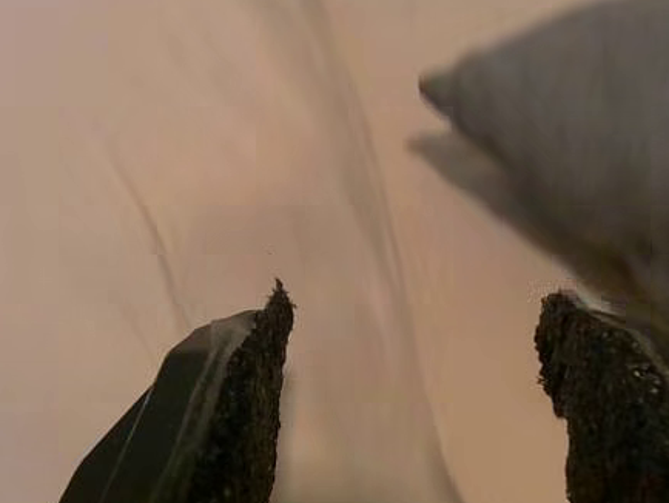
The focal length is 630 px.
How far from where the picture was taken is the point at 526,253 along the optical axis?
26.3 centimetres

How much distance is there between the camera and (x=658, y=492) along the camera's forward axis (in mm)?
65

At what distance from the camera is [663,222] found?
19.6 centimetres

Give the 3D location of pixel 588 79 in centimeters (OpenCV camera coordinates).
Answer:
(9.0, -6.1, 21.8)

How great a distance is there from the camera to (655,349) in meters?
0.074

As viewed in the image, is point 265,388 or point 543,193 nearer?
point 265,388

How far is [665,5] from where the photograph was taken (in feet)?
0.722

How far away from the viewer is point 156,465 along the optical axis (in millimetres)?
65

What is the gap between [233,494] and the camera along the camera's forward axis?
71mm

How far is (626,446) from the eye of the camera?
72 mm

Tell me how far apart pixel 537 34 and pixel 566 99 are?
4.3 centimetres

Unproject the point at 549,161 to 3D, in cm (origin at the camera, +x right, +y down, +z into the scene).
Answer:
(7.9, -3.3, 22.6)

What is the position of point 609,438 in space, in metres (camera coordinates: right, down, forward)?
(0.035, 0.024, 0.077)

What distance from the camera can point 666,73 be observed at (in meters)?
0.201

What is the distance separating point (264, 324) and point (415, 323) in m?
0.144

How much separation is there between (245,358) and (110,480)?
0.023 m

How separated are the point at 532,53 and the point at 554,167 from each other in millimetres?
49

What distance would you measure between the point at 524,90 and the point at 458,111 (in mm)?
31

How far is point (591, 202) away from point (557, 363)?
0.135 m
